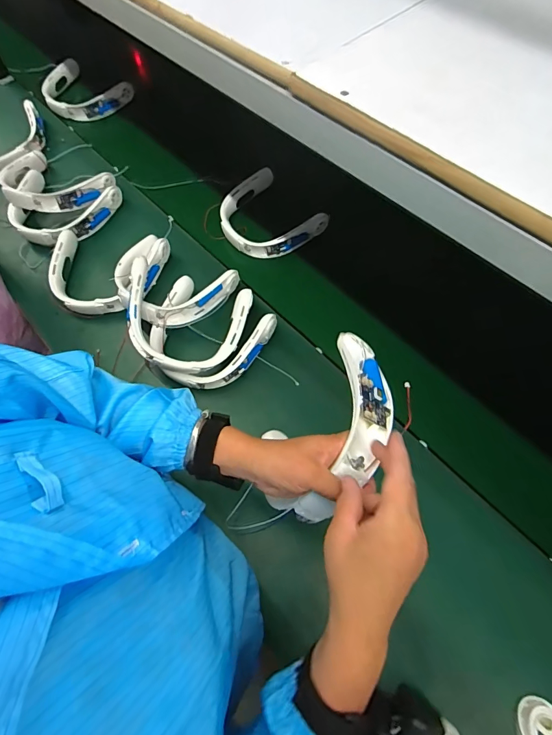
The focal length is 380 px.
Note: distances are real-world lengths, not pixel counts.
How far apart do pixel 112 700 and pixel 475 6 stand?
669 mm

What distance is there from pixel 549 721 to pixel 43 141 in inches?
56.98

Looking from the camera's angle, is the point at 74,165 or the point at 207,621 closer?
the point at 207,621

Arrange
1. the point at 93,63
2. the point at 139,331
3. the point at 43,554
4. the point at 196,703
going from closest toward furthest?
the point at 43,554 → the point at 196,703 → the point at 139,331 → the point at 93,63

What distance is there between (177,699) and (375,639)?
0.466 ft

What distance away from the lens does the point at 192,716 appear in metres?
0.230

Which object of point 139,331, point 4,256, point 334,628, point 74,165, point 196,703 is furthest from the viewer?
point 74,165

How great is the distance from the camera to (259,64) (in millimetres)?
378

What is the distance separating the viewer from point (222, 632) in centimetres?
30.7

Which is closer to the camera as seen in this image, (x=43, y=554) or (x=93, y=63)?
(x=43, y=554)

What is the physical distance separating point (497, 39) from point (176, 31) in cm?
35.0

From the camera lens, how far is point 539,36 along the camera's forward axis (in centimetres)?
37.9

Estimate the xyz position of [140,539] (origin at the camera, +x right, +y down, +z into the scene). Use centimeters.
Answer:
(-9.1, 11.4, 25.5)

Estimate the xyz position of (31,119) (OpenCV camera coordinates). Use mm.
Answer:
(-676, -683, 1001)

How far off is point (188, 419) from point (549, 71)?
0.475 metres

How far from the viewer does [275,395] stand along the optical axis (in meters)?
0.725

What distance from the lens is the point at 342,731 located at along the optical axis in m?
0.286

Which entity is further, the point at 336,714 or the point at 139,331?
the point at 139,331

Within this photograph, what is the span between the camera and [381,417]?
41.2cm

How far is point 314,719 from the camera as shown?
0.291m

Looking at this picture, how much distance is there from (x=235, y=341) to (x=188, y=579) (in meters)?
0.461

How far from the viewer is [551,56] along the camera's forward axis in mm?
368

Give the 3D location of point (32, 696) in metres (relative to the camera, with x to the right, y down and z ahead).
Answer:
(-0.113, 0.152, 0.177)
